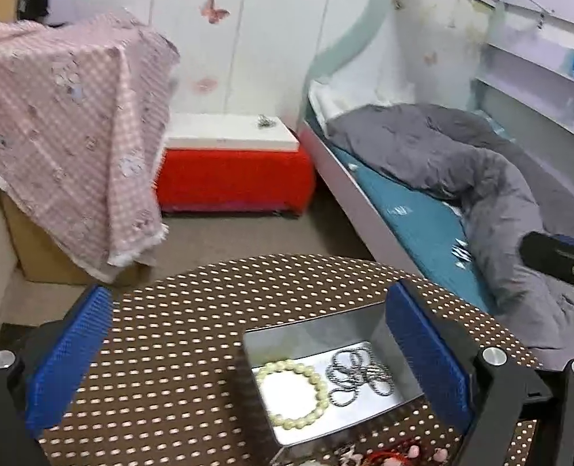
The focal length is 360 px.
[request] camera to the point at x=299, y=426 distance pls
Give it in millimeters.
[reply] Around 256 mm
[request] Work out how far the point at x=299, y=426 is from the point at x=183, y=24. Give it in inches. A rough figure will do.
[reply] Around 61 in
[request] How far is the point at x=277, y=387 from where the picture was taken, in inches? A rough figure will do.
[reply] Around 11 in
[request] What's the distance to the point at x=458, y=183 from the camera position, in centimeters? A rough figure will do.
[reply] Around 116 cm
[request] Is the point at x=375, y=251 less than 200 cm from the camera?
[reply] Yes
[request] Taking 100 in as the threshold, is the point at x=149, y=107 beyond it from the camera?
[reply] No
